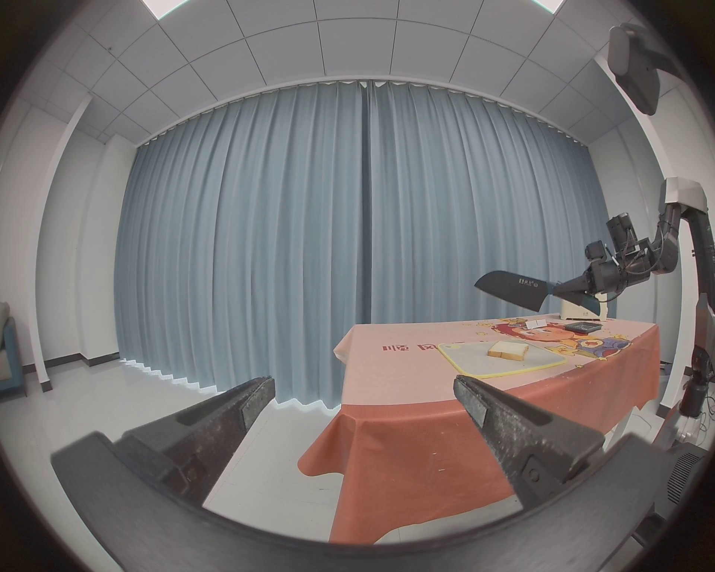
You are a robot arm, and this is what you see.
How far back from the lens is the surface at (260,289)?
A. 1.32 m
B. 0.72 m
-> A. 1.32 m
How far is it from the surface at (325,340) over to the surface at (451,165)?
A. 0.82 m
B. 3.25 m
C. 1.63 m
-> C. 1.63 m
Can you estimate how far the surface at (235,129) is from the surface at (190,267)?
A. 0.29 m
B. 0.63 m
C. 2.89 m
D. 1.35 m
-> D. 1.35 m
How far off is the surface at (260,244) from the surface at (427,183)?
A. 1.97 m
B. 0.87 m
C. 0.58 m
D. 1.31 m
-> D. 1.31 m
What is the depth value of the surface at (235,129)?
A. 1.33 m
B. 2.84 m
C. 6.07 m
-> A. 1.33 m
